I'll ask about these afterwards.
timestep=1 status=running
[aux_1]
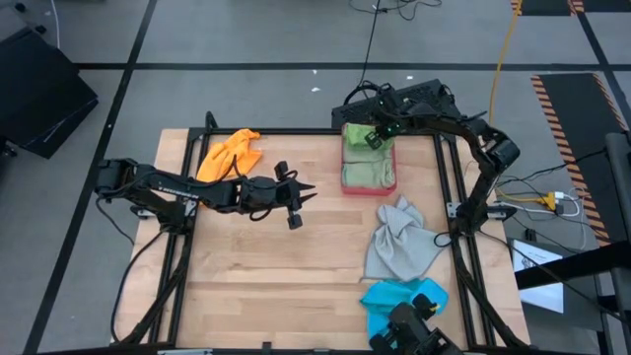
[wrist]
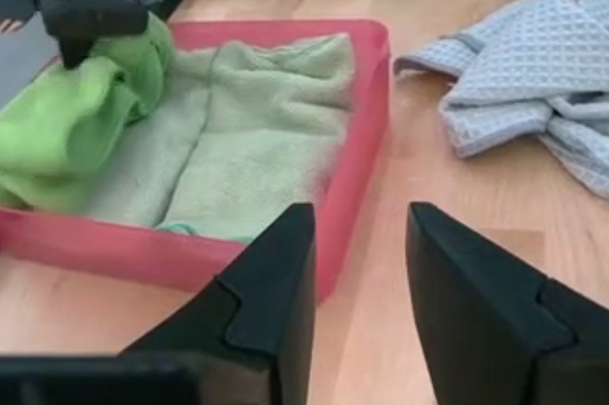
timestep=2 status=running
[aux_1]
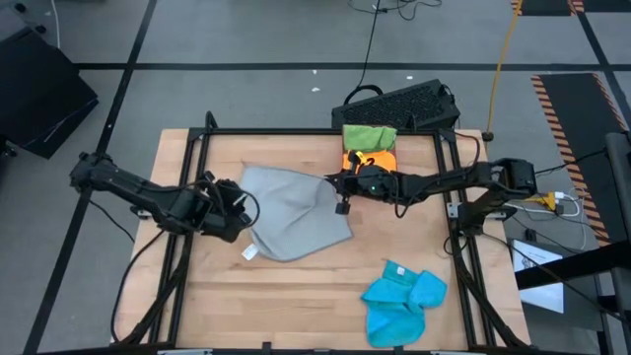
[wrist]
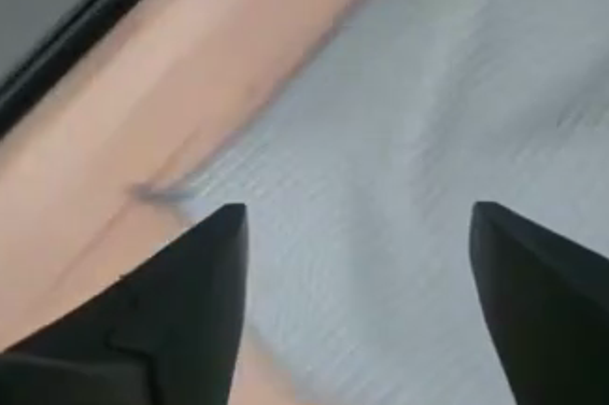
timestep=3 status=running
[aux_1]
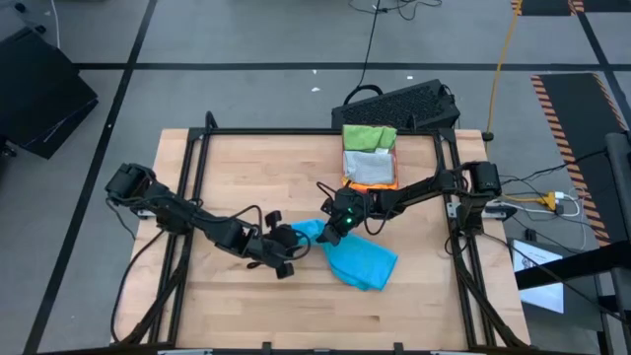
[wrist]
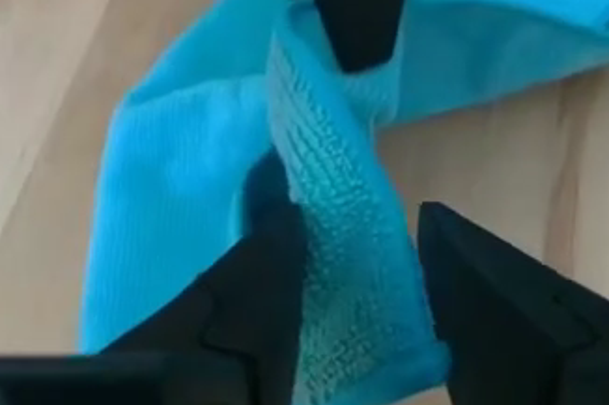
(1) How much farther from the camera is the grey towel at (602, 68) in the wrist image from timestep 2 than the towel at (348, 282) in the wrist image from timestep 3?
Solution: 0.186 m.
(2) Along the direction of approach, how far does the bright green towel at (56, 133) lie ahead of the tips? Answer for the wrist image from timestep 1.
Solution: 0.235 m.
